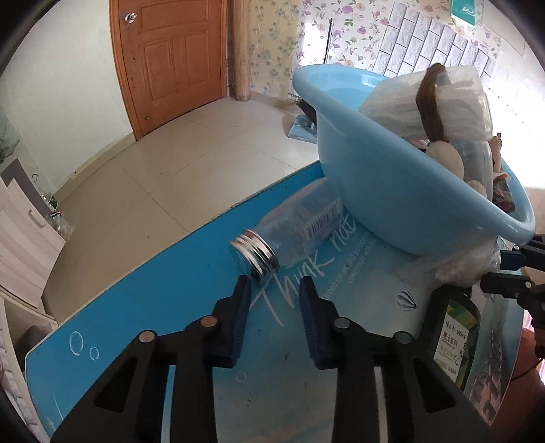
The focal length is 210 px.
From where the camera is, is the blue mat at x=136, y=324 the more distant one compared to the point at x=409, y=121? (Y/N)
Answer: Y
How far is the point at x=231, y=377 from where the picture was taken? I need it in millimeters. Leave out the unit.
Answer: 98
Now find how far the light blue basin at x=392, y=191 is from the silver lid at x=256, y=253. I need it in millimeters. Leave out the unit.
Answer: 85
